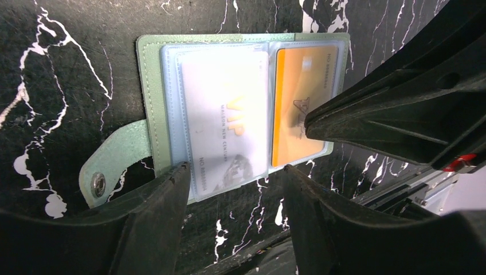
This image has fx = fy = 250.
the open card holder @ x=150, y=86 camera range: 124 millimetres
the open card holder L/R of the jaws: left
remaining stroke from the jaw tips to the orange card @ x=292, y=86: 57 millimetres
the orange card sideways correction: right by 40 millimetres
